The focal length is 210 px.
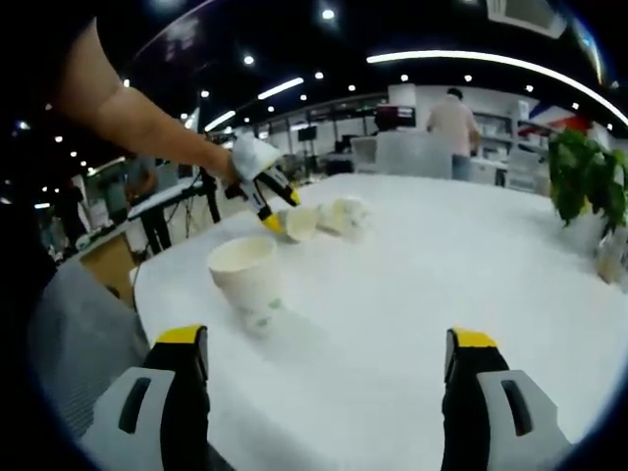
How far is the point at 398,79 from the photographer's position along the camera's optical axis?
3.894 m

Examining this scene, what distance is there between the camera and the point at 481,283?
23.7 centimetres

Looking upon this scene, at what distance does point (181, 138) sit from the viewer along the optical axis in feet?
0.908

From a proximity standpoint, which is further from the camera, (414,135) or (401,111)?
(401,111)

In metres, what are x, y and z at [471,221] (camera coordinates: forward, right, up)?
(0.434, 0.377, 0.045)

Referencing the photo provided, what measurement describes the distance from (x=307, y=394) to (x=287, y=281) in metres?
0.188

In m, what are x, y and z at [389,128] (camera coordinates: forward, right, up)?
(2.606, 0.946, 1.606)

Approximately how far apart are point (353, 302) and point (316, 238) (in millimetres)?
210

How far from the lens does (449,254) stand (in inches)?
12.57

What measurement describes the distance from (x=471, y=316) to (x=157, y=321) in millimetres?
445

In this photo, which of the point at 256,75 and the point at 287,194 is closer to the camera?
the point at 287,194

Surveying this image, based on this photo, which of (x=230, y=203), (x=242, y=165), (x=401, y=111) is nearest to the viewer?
(x=242, y=165)

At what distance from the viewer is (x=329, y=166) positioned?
4794 mm

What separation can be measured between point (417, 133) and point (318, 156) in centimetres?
494.9

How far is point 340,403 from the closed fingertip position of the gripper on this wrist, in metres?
0.085

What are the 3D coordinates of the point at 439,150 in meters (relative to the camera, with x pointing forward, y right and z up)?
(0.914, 0.614, 0.470)

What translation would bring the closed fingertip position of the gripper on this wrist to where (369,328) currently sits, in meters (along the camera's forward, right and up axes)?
(0.085, 0.040, -0.044)

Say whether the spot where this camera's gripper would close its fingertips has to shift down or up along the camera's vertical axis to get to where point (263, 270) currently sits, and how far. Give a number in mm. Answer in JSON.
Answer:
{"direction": "up", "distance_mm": 27}

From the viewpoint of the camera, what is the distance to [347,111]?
504.9 cm

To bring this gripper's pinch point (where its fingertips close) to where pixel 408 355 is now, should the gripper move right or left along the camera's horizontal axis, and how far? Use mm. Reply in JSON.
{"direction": "right", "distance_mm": 72}

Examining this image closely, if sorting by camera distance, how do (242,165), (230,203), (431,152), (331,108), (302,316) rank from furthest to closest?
1. (331,108)
2. (230,203)
3. (431,152)
4. (242,165)
5. (302,316)

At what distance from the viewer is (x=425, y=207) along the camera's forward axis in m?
0.551

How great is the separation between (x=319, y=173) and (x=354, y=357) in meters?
5.841

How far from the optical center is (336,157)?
4604 mm

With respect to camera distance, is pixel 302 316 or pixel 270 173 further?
pixel 270 173

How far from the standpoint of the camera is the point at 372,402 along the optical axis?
0.132 metres

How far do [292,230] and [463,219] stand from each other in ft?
1.404
